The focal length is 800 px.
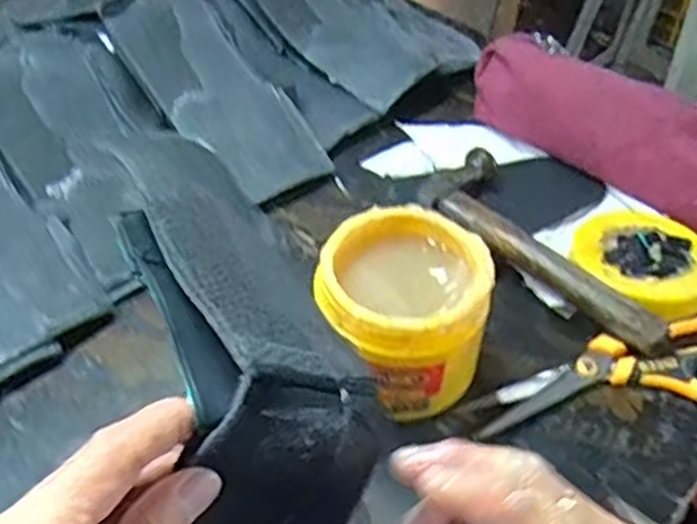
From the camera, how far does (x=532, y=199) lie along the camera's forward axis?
0.597m

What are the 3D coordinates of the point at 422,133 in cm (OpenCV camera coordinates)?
(5.7, -10.0, 62.1)

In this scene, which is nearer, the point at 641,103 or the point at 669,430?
the point at 669,430

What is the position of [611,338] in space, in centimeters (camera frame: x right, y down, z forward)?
(16.1, 4.6, 48.7)

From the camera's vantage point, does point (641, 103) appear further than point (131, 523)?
Yes

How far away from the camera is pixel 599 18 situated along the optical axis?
204.7 centimetres

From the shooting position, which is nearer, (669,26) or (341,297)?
(341,297)

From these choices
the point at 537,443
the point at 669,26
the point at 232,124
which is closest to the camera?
the point at 537,443

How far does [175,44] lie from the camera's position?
59.9 centimetres

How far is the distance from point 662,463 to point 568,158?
0.800ft

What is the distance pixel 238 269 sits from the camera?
1.025ft

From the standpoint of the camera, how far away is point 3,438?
1.448 feet

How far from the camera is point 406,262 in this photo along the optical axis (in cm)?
45.1

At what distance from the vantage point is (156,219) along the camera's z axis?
312mm

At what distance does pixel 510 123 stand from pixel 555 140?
4.2 centimetres

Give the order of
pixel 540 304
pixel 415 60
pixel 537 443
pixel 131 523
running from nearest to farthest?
pixel 131 523, pixel 537 443, pixel 540 304, pixel 415 60

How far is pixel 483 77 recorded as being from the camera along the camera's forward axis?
625 millimetres

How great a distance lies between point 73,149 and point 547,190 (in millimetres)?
344

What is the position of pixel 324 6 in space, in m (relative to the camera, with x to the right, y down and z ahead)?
(-0.020, -0.215, 0.673)

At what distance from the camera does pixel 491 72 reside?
615mm

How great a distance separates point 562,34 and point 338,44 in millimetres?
1697

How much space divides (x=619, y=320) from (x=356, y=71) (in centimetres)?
29.6

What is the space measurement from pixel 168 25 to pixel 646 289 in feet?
1.277
